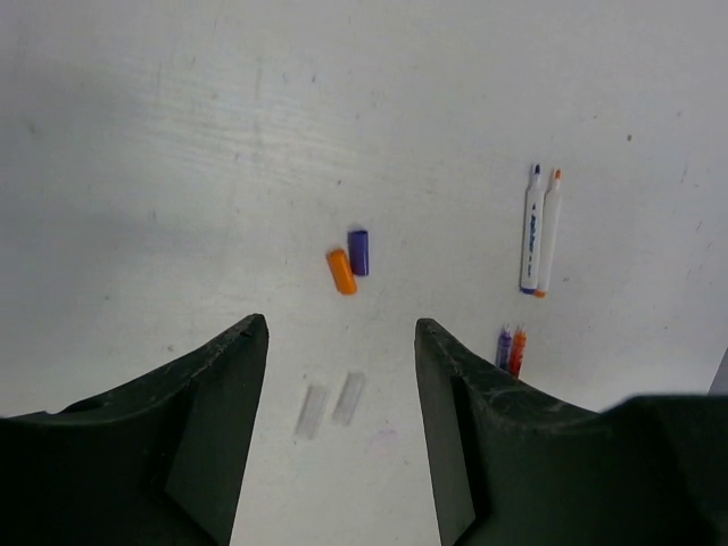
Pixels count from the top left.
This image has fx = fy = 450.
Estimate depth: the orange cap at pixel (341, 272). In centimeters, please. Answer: 29.9 centimeters
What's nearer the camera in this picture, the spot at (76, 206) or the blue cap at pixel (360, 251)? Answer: the spot at (76, 206)
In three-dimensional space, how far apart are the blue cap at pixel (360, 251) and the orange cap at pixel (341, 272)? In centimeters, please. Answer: 1.8 centimeters
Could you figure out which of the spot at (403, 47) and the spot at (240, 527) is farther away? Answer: the spot at (240, 527)
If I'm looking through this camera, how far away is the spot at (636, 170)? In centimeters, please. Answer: 42.6 centimeters
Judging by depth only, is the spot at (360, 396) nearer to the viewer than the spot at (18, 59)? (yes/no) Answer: no
